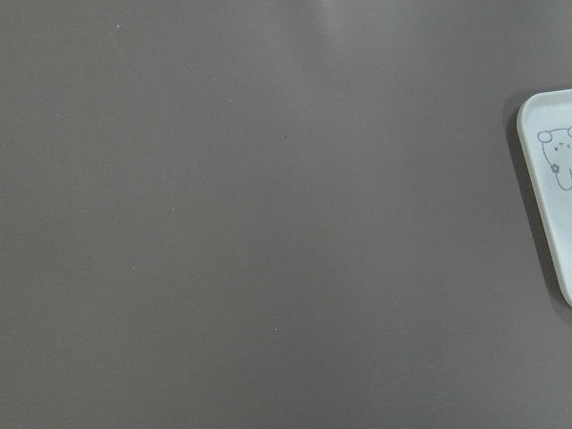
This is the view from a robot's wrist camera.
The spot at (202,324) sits 30.9 centimeters from the camera.
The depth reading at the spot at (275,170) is 34.0 centimeters.
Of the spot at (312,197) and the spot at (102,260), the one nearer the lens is the spot at (102,260).
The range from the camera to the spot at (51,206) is 29.4 centimeters.
